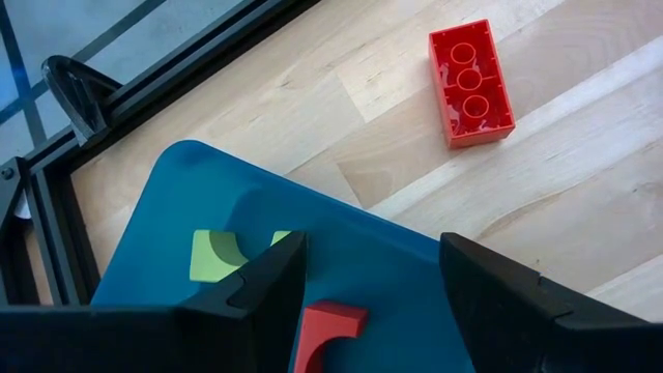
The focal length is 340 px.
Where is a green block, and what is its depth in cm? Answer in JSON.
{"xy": [218, 258], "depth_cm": 18.3}
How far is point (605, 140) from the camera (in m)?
0.18
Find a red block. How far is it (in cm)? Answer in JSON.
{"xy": [472, 98], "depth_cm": 17.9}
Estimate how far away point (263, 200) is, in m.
0.22
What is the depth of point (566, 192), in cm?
18.0
